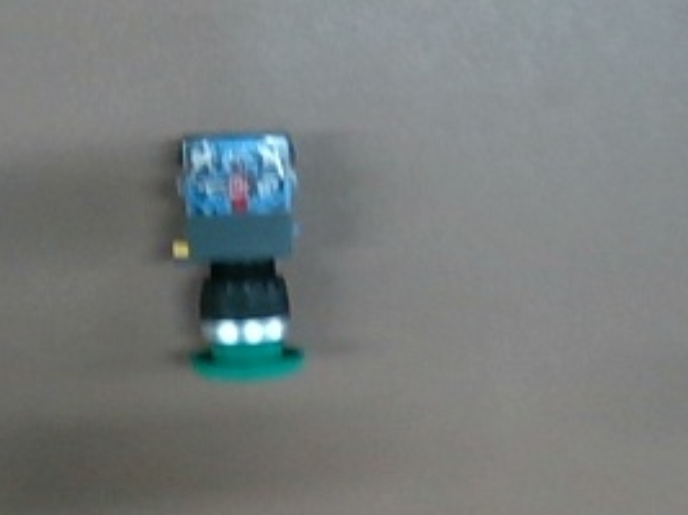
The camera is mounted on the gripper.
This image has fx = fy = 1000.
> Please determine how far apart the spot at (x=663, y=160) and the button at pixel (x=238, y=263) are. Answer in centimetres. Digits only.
15
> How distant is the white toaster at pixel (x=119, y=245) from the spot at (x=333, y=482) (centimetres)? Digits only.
can't see any white toaster
